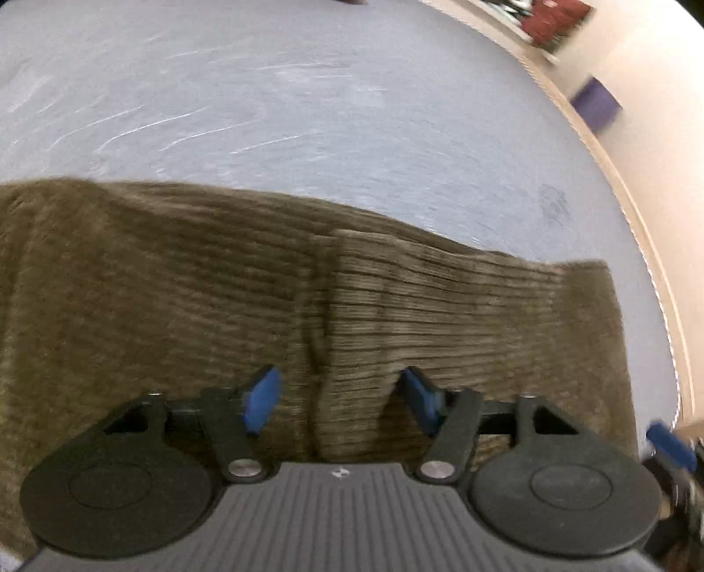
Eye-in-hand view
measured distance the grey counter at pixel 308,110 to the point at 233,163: 4.2 inches
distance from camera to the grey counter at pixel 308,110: 10.5 inches
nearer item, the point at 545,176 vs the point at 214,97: the point at 214,97
